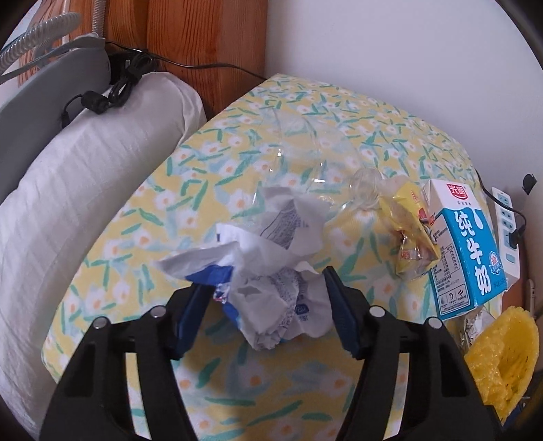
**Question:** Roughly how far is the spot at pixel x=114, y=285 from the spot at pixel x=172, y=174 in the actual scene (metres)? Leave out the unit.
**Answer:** 0.103

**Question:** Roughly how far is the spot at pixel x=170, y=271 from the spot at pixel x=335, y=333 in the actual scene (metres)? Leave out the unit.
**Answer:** 0.098

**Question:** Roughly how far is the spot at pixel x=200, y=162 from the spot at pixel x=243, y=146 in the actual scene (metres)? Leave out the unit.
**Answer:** 0.043

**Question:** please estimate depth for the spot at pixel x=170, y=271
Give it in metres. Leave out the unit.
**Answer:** 0.089

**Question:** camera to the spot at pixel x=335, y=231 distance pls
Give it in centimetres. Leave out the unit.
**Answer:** 14.7

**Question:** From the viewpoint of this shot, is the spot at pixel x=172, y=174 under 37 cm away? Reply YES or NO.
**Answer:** YES

